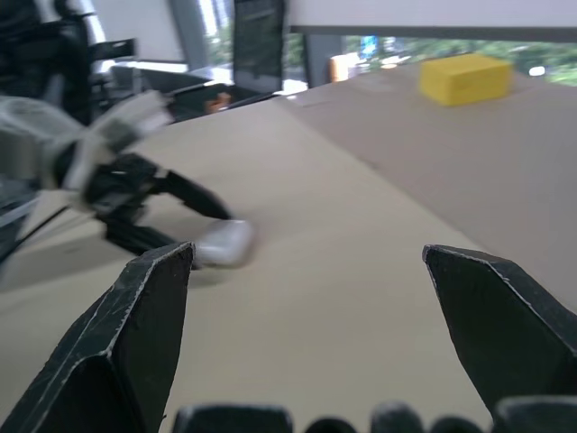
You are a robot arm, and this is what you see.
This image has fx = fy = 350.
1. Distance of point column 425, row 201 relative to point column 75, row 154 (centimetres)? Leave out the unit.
29.7
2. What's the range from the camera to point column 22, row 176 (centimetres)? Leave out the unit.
26.6
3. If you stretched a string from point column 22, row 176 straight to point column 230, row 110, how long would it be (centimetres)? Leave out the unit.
42.8
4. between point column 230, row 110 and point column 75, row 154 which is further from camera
point column 230, row 110
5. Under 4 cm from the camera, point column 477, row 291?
no
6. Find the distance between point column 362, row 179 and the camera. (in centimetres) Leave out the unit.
37.9
